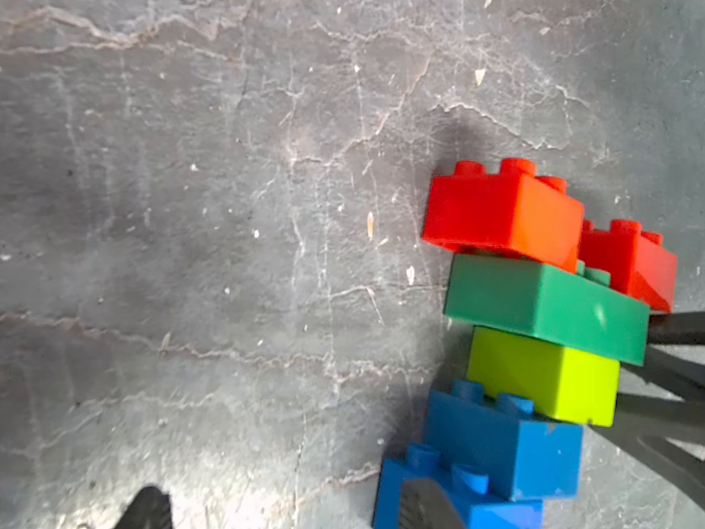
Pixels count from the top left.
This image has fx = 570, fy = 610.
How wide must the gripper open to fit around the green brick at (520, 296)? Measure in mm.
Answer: 19 millimeters
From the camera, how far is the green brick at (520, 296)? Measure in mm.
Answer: 157 millimeters
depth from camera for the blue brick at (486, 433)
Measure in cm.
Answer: 15.7 centimeters
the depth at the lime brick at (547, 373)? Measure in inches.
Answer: 6.4 inches
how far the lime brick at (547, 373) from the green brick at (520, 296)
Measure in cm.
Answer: 2.4 centimeters
